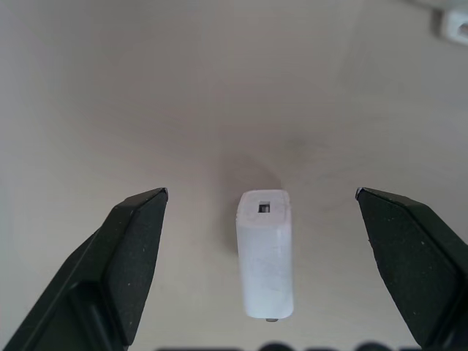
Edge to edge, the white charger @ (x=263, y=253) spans 2.4cm.
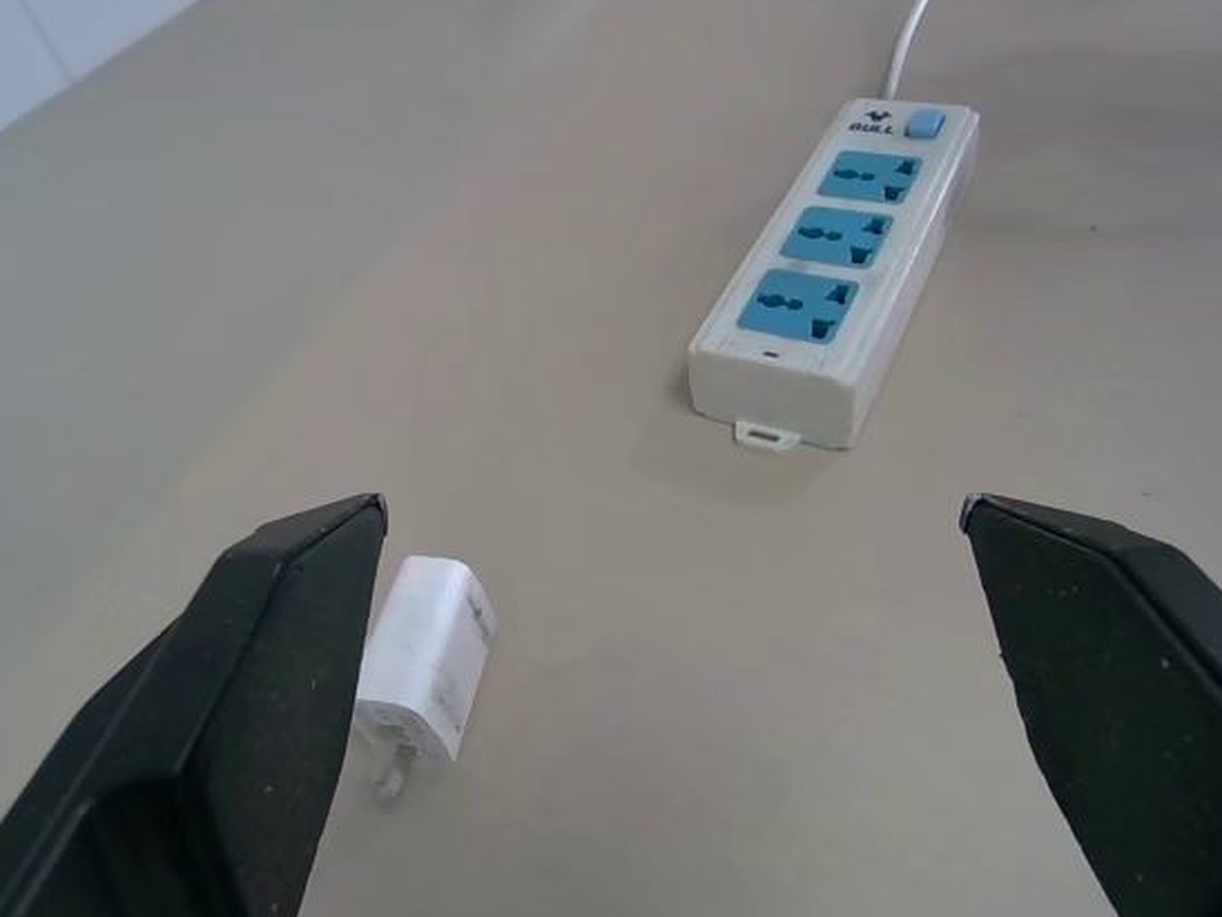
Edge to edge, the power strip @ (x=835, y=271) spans 6.3cm.
